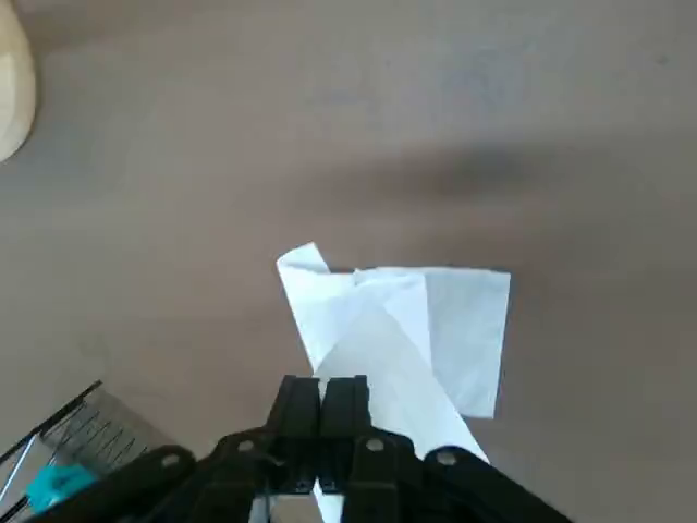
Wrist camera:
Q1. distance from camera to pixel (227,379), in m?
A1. 0.344 m

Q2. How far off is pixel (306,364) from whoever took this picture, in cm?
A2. 32.2 cm

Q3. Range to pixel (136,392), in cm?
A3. 37.2 cm

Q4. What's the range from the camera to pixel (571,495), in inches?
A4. 12.1 in

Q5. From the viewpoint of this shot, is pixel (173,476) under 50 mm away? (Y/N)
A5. N

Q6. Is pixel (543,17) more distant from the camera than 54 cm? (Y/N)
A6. N

